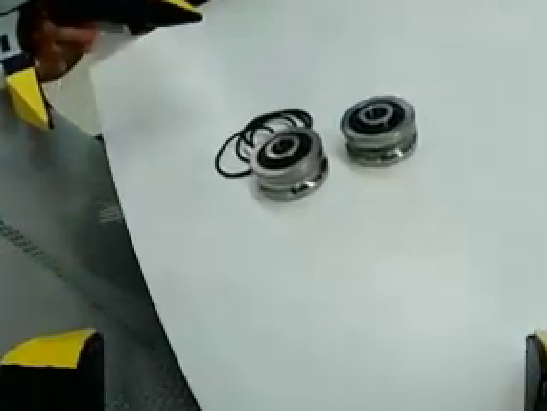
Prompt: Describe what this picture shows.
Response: Two round metal parts that look like grooved bearings sit on a white surface beside some thin black rings, with yellow and black gripper tips at the photo's edges.

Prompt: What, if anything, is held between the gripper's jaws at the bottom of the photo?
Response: Nothing

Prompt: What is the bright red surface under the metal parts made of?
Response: The surface is white, not red; its material isn't clear.

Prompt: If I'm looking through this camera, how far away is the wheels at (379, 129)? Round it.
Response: 20 cm

